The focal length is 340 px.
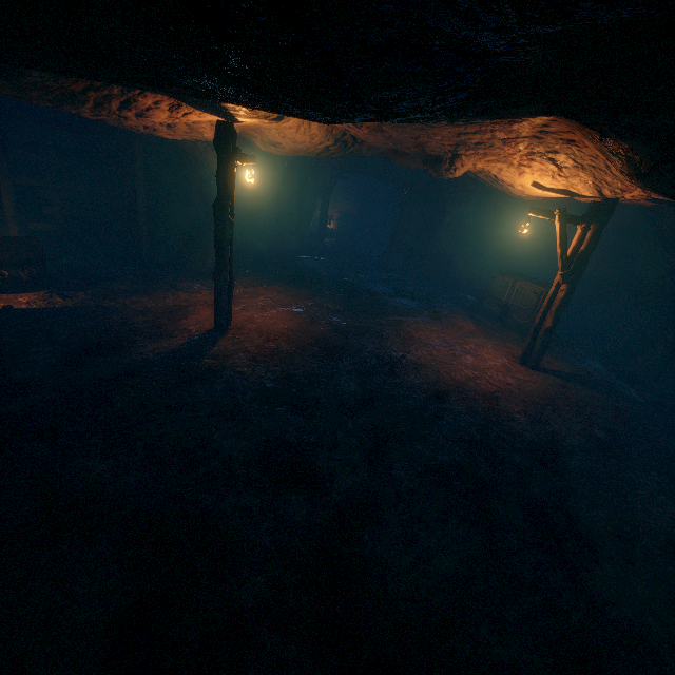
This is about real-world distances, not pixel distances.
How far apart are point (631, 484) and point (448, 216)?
13860mm

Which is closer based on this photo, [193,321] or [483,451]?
[483,451]

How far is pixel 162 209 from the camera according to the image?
12969 millimetres

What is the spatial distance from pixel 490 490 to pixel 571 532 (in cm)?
117

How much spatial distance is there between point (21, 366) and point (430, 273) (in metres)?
16.1

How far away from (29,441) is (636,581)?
8531 mm

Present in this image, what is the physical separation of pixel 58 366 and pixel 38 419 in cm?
156

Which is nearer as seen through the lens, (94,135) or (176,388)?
(176,388)

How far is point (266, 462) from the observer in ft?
17.0

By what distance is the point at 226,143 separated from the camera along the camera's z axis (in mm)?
6992

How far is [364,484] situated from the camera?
511cm

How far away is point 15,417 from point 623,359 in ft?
53.6

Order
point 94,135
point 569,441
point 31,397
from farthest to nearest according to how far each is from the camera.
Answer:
point 94,135, point 569,441, point 31,397

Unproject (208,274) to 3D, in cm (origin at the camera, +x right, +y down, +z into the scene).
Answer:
(-487, -237, 1273)

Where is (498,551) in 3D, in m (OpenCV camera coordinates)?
(2.14, 2.84, 4.48)

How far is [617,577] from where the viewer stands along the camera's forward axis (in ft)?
14.6

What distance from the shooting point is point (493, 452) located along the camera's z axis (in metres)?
6.32

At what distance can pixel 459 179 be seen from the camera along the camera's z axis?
49.1ft

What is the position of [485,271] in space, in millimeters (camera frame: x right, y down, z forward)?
(7210, -3207, 16422)

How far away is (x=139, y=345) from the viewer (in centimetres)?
763

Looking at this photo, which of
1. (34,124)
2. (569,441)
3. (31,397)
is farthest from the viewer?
(34,124)

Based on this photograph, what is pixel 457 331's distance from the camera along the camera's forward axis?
460 inches

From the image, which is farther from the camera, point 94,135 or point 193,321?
point 94,135
